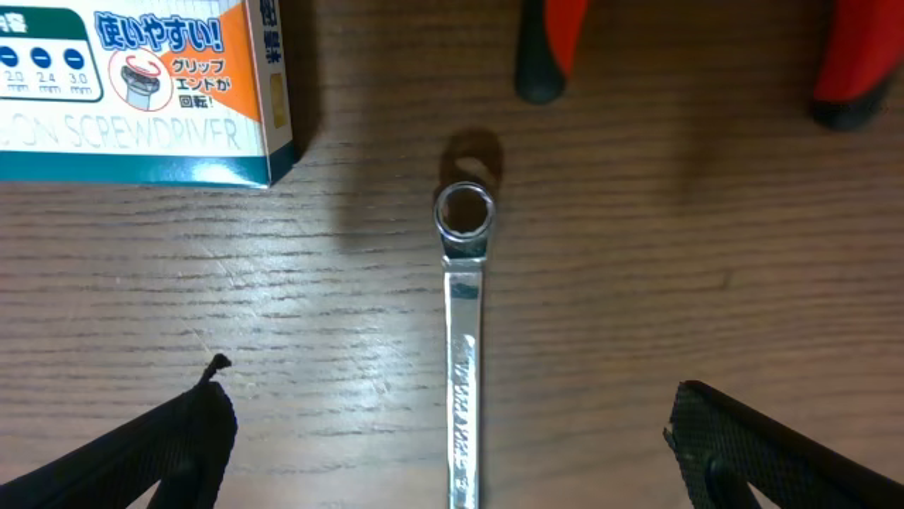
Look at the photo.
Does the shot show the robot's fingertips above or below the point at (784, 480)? Above
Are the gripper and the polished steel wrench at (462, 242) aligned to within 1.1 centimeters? Nope
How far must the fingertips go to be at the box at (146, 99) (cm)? Roughly 8.9 centimeters
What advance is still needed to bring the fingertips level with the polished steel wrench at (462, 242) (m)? Roughly 0.033 meters
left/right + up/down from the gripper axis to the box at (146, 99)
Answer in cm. Left: 6.1 centimeters, then up: 6.1 centimeters
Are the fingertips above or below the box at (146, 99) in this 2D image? Below
